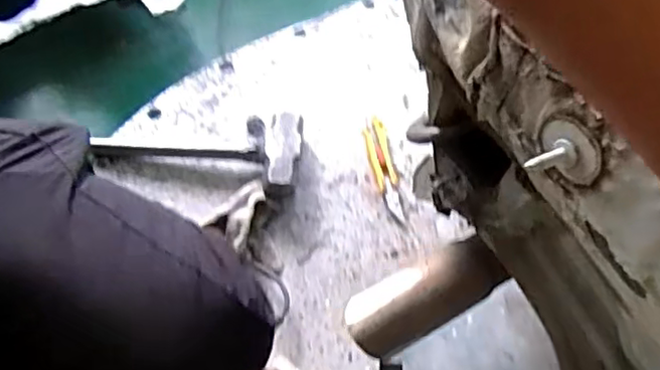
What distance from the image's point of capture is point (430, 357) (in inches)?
51.56

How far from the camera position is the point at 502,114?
1.070 ft

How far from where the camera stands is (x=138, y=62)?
1803mm

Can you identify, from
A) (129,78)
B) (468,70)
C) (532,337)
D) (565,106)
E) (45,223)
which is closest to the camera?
(565,106)

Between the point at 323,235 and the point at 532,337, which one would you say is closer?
the point at 323,235

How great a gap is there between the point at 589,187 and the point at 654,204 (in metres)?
0.03

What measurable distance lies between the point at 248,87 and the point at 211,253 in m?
0.64

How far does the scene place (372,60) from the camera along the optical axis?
1.12 m

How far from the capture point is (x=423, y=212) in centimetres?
94.2

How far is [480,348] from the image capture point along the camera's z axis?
137.4cm

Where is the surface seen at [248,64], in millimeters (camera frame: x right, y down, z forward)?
(-136, -200, 1076)

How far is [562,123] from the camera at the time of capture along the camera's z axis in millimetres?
280

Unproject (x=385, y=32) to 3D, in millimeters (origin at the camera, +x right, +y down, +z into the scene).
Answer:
(100, -274, 1165)

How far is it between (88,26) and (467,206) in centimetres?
122.9

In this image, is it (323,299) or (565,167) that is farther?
(323,299)

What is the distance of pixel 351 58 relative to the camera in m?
1.11

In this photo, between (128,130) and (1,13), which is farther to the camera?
(1,13)

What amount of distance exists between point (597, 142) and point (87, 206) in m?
0.34

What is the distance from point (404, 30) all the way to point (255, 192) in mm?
451

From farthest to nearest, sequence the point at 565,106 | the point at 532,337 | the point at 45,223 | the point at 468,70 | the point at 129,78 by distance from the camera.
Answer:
the point at 129,78 → the point at 532,337 → the point at 45,223 → the point at 468,70 → the point at 565,106

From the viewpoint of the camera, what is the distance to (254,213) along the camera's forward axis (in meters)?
0.90

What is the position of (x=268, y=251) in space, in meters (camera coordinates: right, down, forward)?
(-0.085, 0.092, 0.894)

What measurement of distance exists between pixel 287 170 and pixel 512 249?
1.500 ft
